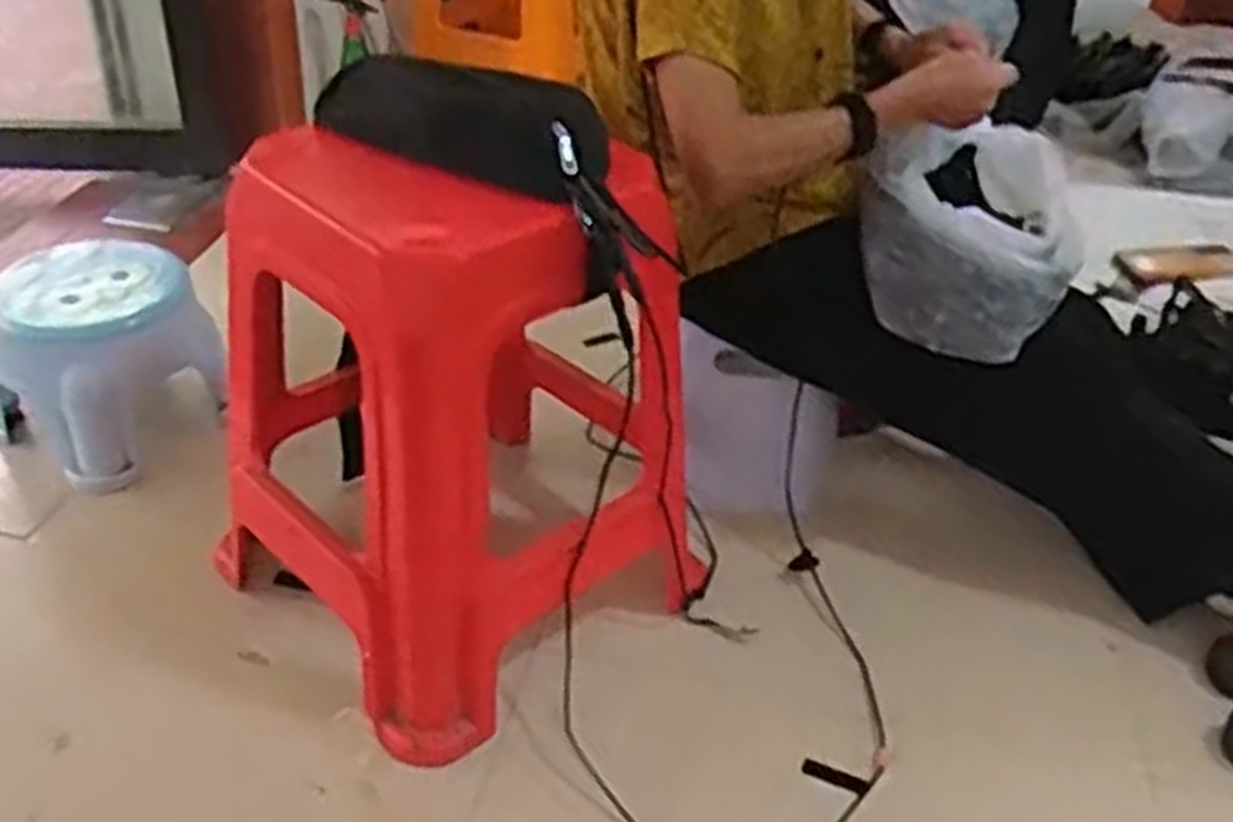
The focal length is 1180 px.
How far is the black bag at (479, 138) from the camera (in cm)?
101.5
